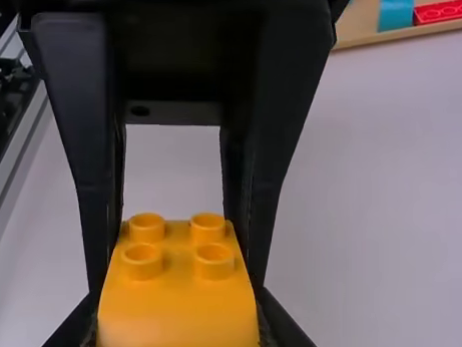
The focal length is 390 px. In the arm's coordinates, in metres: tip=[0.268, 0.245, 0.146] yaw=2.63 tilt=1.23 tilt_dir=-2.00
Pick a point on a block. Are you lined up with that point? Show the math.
Block: pixel (177, 346)
Spot straight below the gripper: (179, 309)
Error right in the picture ≈ 0.003 m
Error up in the picture ≈ -0.014 m
Picture right, in the arm's axes = (cos(yaw), sin(yaw)) = (cos(2.63), sin(2.63)) = (-0.872, 0.490)
Picture up, in the arm's axes = (-sin(yaw), cos(yaw)) = (-0.490, -0.872)
Move = error right * picture right + error up * picture up = 0.003 * (-0.872, 0.490) + (-0.014) * (-0.490, -0.872) = (0.004, 0.014) m
Goal = tip + move = (0.268, 0.245) + (0.004, 0.014) = (0.272, 0.259) m
Distance to move = sqrt(0.004^2 + 0.014^2) = 0.015 m
Lined up (within 0.02 m)? 0.015 < 0.02, so yes
